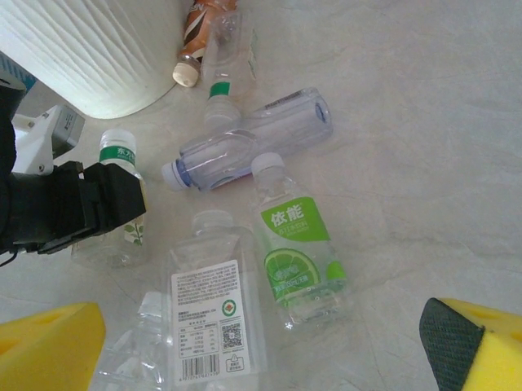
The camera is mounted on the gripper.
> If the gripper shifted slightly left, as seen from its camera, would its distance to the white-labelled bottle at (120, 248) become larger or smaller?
smaller
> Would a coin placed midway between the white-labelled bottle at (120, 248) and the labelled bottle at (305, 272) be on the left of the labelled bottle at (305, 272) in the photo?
yes
